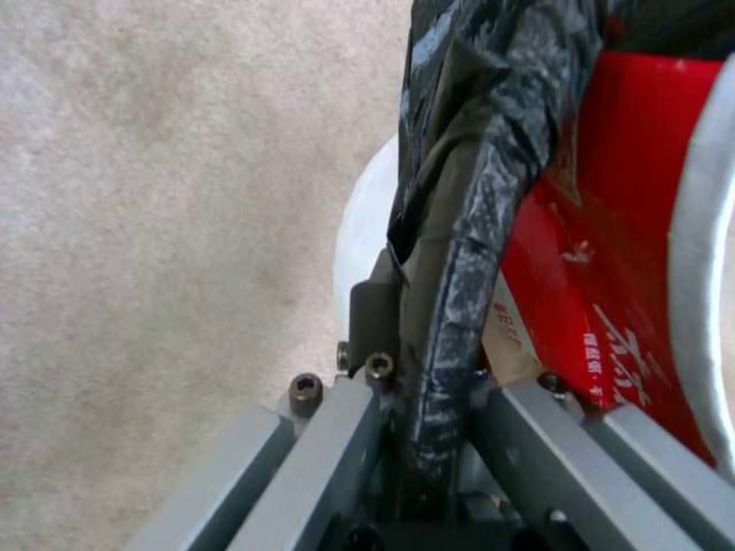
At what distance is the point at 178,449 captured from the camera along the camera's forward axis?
0.39m

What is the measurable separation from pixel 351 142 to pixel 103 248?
30.3cm

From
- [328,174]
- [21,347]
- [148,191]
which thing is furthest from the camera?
[328,174]

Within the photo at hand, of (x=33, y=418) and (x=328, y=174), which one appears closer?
(x=33, y=418)

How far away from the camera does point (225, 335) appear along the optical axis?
0.41 metres

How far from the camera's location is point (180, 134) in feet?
1.29

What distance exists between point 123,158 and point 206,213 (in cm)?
8.4

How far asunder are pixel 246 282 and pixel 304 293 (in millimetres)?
74

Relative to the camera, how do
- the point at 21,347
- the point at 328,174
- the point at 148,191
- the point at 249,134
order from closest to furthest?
the point at 21,347 → the point at 148,191 → the point at 249,134 → the point at 328,174

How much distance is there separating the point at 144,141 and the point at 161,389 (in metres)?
0.19

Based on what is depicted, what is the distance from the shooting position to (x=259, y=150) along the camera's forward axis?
44.2cm

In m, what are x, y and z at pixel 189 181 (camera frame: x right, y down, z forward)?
(-0.190, -0.076, 0.399)

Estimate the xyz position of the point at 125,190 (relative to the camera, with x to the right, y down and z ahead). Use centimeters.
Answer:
(-23.6, -6.3, 36.3)

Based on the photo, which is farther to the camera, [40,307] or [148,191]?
[148,191]

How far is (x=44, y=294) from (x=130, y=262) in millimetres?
68

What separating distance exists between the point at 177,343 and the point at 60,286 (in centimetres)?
10.5

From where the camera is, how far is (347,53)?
0.51 meters

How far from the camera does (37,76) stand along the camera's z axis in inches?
12.85

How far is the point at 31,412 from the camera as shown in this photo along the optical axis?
1.046ft

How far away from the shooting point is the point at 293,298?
464mm

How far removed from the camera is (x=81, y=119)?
0.34m

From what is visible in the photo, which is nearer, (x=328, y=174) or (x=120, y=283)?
(x=120, y=283)

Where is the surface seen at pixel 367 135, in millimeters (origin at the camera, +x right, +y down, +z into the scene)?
(2, -149, 530)
